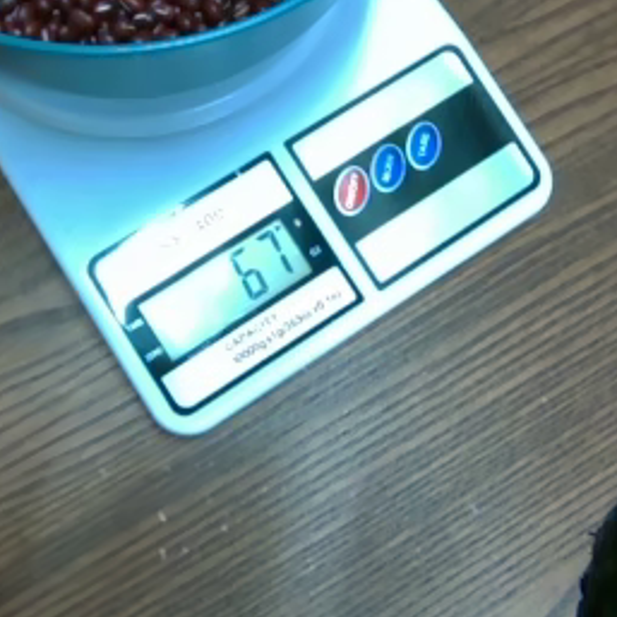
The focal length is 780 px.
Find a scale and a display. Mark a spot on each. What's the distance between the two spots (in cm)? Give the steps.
Scale: pixel (250, 205), depth: about 24.3 cm
Display: pixel (258, 270), depth: about 24.1 cm
Gap in the image plane: about 2.0 cm
Depth gap = 24.3 - 24.1 = 0.2 cm
Straight-line distance = sqrt(gap in the image plane^2 + depth gap^2) = sqrt(2.0^2 + 0.2^2) = 2.0 cm
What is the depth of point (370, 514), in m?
0.24
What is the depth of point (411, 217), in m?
0.25
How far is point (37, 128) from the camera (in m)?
0.24
